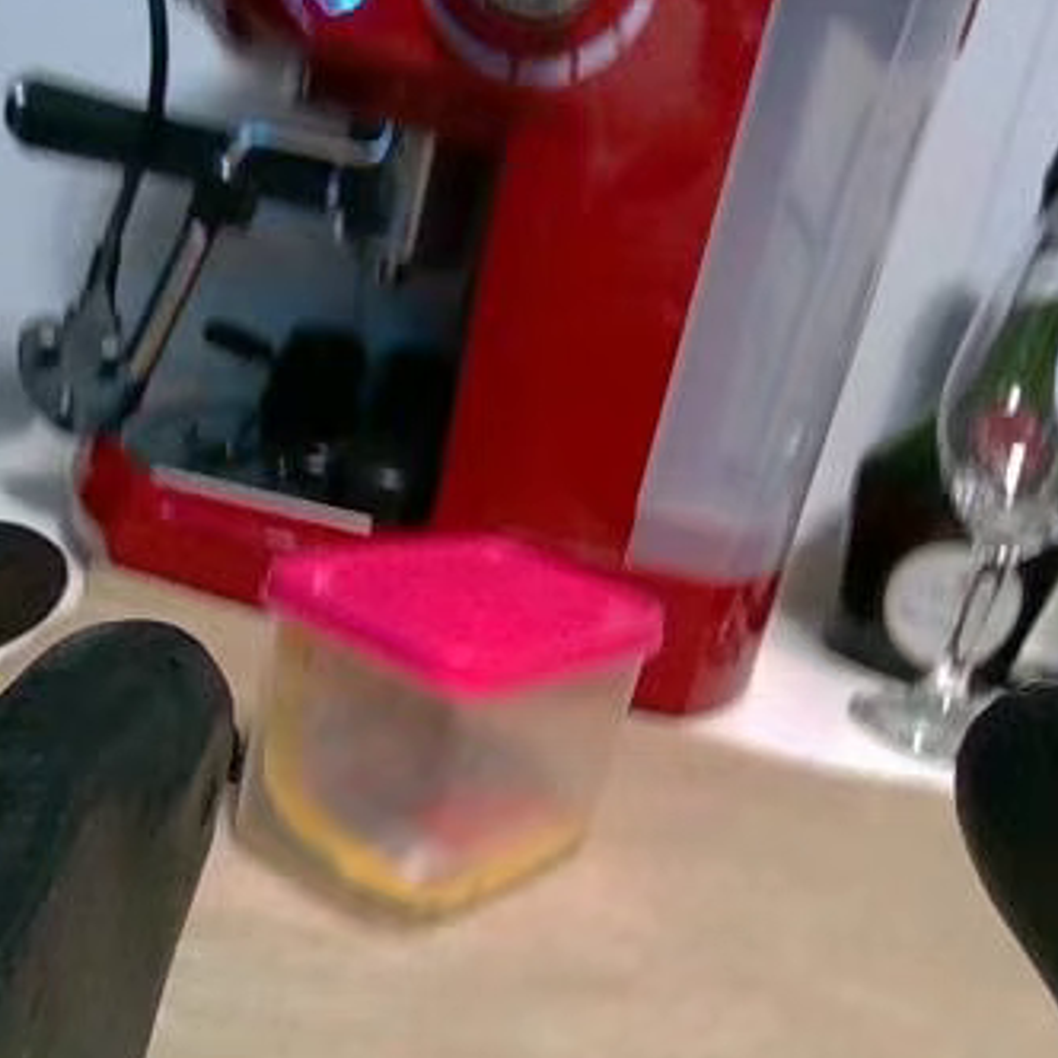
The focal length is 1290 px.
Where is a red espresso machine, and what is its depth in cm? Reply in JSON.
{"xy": [616, 94], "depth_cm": 39.8}
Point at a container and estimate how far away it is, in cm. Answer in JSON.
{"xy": [454, 670], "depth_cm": 25.9}
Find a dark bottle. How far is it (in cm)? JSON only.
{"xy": [906, 540], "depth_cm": 56.2}
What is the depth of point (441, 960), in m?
0.273
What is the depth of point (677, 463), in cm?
43.6
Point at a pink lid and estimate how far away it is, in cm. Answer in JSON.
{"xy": [476, 613], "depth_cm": 29.2}
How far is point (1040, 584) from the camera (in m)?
0.565
